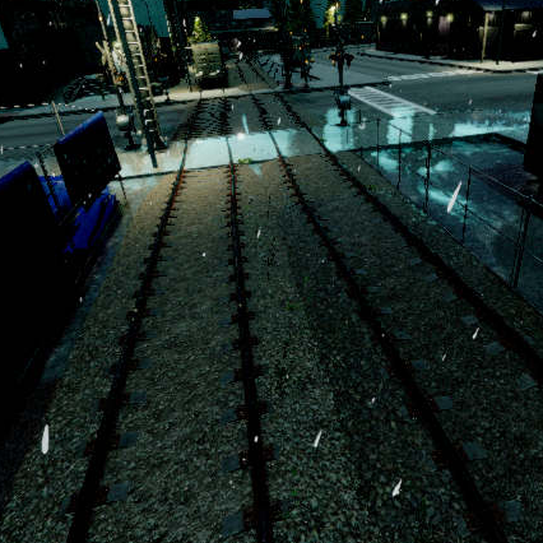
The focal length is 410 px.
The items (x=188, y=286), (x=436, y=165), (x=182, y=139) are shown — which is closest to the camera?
(x=188, y=286)

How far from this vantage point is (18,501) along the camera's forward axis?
6022mm

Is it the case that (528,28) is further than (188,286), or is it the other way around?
(528,28)

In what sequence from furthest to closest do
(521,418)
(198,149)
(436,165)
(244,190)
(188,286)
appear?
1. (198,149)
2. (436,165)
3. (244,190)
4. (188,286)
5. (521,418)

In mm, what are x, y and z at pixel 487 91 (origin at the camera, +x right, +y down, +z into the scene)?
(16803, -14027, 28617)

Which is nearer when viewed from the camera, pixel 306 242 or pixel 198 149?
pixel 306 242

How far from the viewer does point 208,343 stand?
793cm

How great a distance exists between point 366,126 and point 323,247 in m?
13.5

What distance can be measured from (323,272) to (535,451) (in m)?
5.34

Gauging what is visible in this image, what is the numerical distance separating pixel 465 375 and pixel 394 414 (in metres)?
1.42

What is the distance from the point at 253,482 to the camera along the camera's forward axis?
5515mm

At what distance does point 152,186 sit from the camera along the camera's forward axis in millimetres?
16429

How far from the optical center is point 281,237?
11400 millimetres

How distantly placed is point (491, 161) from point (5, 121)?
36.2 m

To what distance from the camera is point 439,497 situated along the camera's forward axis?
5.01 meters

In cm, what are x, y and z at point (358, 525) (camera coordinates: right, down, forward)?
(105, 292, 502)

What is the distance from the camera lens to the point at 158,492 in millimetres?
5695

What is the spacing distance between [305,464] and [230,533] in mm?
1156

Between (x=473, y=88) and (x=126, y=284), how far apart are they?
31.9 m

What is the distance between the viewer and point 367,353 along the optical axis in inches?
280

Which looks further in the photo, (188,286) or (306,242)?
(306,242)

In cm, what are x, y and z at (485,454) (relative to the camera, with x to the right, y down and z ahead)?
(281, 237, 534)

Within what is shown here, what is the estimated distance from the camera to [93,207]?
45.6ft
